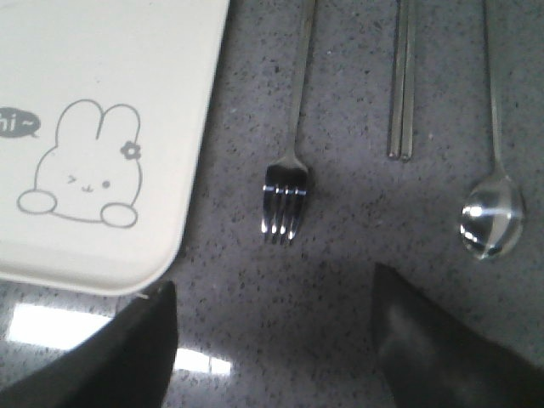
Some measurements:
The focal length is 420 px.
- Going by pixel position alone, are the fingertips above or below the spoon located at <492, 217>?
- below
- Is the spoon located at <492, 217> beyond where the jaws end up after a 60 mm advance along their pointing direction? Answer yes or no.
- yes
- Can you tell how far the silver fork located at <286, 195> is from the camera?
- 238 mm
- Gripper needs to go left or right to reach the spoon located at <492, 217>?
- right
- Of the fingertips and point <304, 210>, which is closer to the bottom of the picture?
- the fingertips
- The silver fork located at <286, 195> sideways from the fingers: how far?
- right: 6 mm
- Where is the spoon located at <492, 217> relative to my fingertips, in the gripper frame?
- right: 125 mm, down: 27 mm and forward: 127 mm
